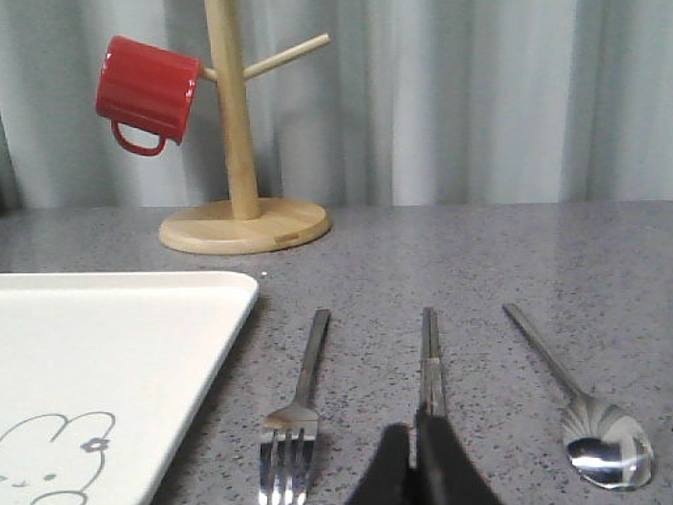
- If the gripper stays where it is, which is closer to its fingertips, the spoon at (609,448) or the tray at (105,359)?
= spoon
- Which side of the fork at (288,428) are the gripper jaws on in the image, right or left?
= right
- Does a 70 mm forward stroke of the gripper carry the fingertips past the fork at (288,428)?
= No.
